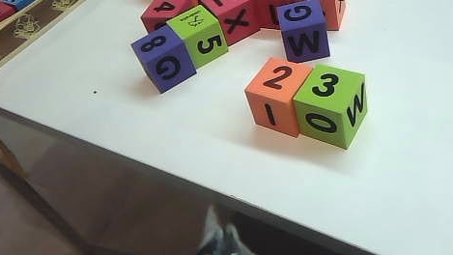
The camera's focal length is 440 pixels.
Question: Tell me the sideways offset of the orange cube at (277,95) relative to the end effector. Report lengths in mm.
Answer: Right 16 millimetres.

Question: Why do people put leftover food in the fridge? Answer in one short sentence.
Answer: The cold slows down spoiling, so the food stays safe to eat for longer.

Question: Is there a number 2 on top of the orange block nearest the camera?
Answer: Yes, there is.

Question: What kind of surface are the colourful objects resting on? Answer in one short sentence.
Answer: They are resting on a smooth white tabletop.

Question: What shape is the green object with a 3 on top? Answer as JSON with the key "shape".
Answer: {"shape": "cube"}

